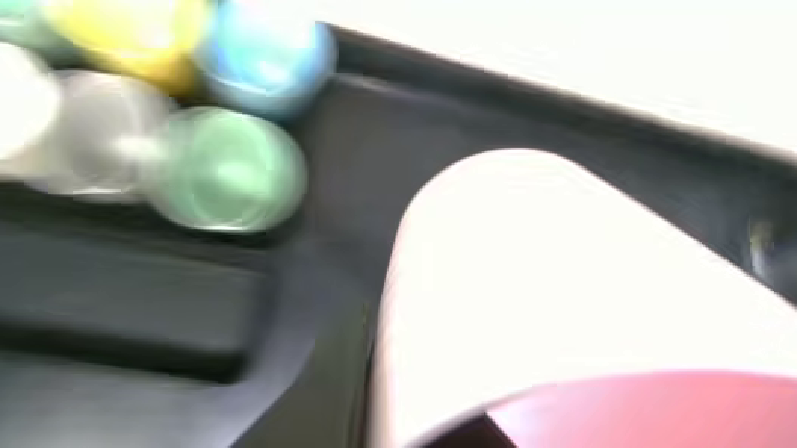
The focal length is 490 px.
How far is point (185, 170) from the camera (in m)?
0.314
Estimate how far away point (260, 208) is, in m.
0.336
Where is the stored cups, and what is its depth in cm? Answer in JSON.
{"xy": [226, 168], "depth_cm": 32.1}
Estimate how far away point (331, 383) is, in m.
0.071
